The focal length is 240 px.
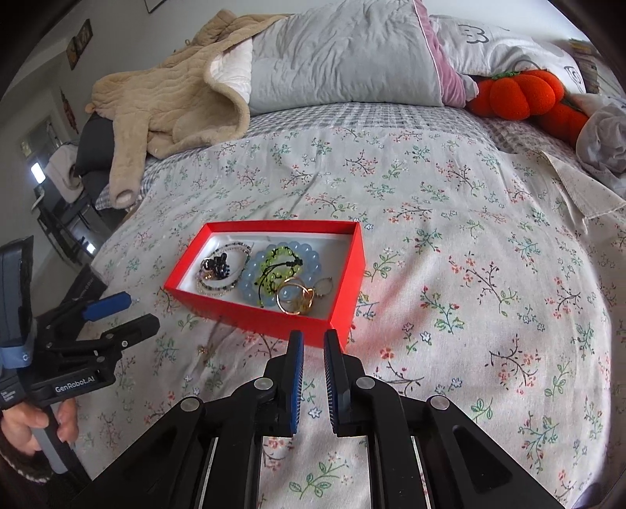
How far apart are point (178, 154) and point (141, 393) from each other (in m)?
0.724

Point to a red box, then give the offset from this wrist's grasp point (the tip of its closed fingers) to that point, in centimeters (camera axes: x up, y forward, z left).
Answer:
[250, 313], offset (0.9, 4.5, 4.8)

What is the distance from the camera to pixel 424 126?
1.180 feet

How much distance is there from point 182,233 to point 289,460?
14.10 inches

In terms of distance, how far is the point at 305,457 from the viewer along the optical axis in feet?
0.455

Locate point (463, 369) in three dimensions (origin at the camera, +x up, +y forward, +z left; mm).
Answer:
(-73, 152, -117)

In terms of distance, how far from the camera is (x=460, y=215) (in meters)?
0.246

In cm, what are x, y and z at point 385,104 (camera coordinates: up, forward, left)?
(49.1, 54.2, -20.5)

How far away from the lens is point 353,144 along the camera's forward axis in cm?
36.7

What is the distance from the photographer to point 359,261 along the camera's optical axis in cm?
20.2

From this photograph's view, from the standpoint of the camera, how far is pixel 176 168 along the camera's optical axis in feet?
1.766

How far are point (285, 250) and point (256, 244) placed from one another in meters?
0.054

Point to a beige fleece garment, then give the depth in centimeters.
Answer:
[172,98], 64.7 centimeters

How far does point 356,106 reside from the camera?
543mm

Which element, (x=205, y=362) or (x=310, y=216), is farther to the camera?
(x=310, y=216)

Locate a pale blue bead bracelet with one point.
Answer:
(308,255)

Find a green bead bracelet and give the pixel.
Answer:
[279,256]

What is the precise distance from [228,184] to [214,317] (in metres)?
0.331

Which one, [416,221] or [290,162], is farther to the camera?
[290,162]

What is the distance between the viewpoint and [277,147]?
0.413 m

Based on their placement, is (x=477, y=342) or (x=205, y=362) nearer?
(x=477, y=342)
